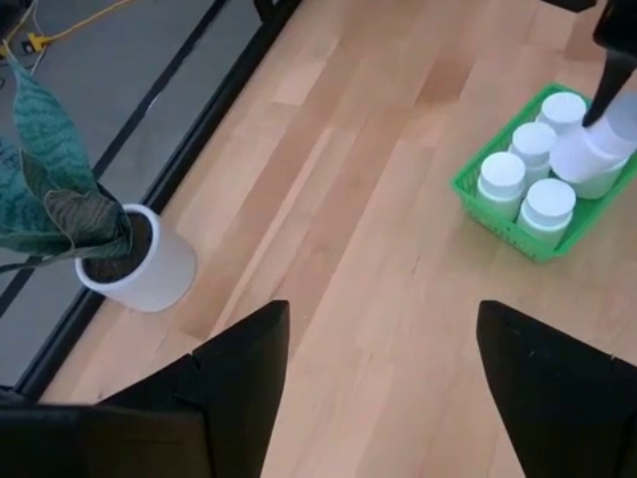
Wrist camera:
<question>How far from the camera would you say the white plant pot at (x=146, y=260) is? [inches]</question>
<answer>16.2</answer>
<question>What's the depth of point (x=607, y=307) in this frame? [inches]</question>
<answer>14.2</answer>
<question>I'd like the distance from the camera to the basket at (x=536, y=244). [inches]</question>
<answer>14.0</answer>
